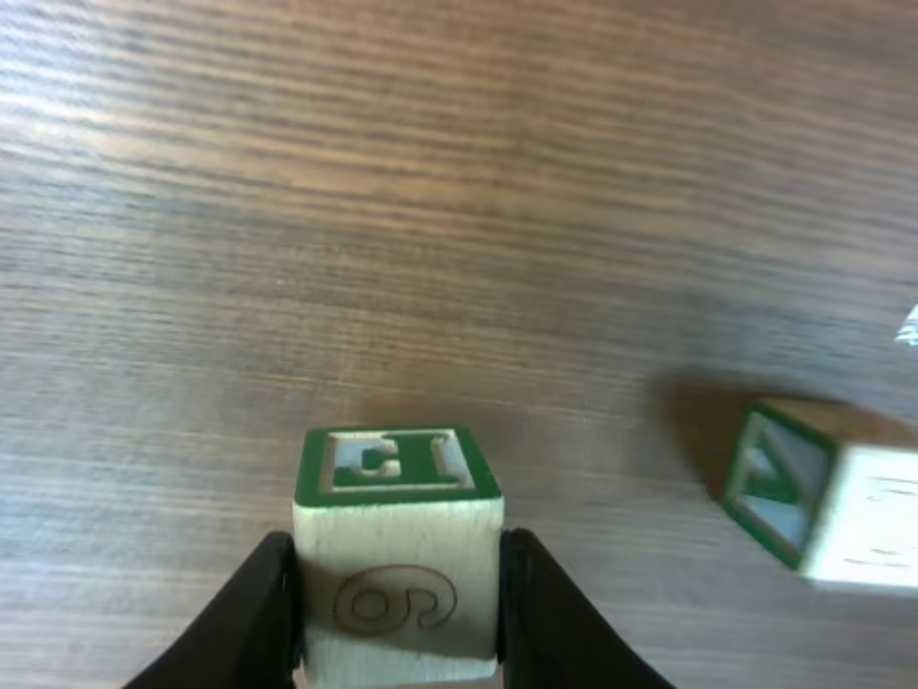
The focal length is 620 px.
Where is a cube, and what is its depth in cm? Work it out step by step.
Pixel: (396, 496)
Endpoints: (298, 559), (499, 555)
Apparent size = √((499 − 298)² + (559 − 555)²) = 201 px
Actual size ≈ 2.8 cm
Depth = focal length × actual size / apparent size = 620 × 2.8 / 201 = 8.6 cm
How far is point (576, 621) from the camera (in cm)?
6.6
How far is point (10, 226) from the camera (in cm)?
12.2
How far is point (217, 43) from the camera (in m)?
0.117
